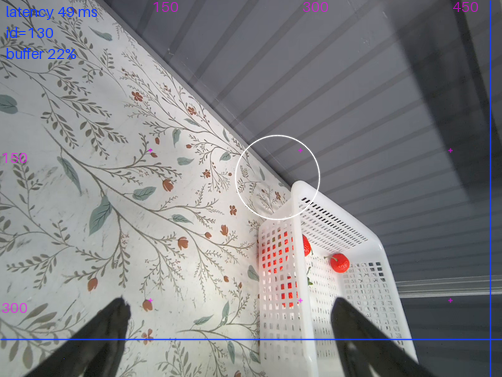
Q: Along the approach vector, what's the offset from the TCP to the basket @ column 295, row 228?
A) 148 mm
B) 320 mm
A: A
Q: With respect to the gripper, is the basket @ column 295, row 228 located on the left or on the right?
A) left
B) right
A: B
